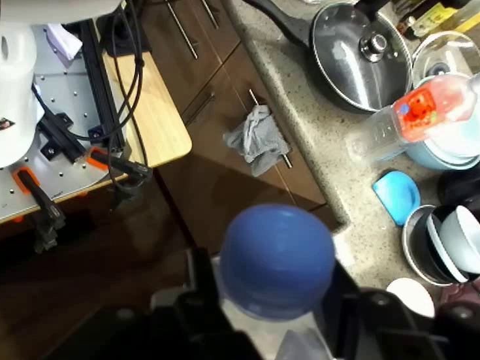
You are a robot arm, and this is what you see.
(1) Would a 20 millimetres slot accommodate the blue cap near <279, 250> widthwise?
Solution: no
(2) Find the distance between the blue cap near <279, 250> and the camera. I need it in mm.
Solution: 137 millimetres
